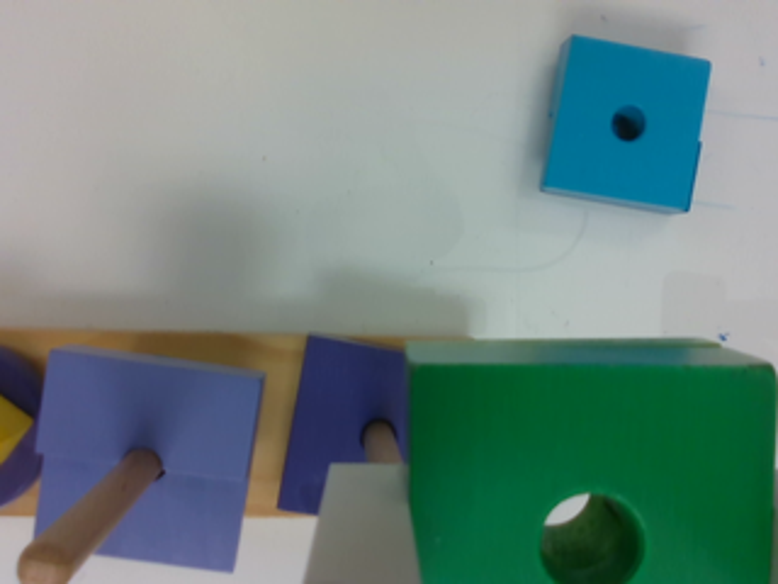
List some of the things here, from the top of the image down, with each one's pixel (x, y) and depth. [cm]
1. blue block: [626, 120]; 36.4 cm
2. purple block: [20, 383]; 32.3 cm
3. purple block: [346, 388]; 33.4 cm
4. purple block: [98, 407]; 27.4 cm
5. yellow block: [13, 424]; 30.8 cm

